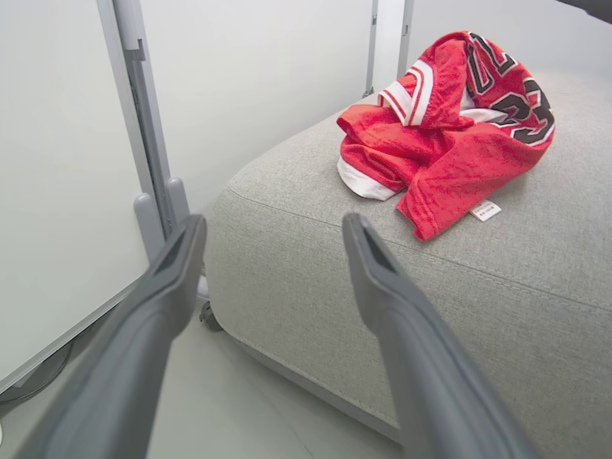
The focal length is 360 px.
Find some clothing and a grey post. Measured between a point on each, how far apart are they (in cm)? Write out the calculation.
Clothing: at (447, 143), depth: about 36.1 cm
Grey post: at (136, 92), depth: about 62.1 cm
Difference across the image: about 43.7 cm
Depth difference = 62.1 - 36.1 = 26.0 cm
Straight-line distance = sqrt(difference across the image^2 + depth difference^2) = sqrt(43.7^2 + 26.0^2) = 50.8 cm
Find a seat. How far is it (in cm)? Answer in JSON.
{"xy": [550, 275], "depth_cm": 28.9}
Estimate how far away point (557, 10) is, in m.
1.03
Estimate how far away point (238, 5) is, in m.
0.77
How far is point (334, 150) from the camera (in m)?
0.49
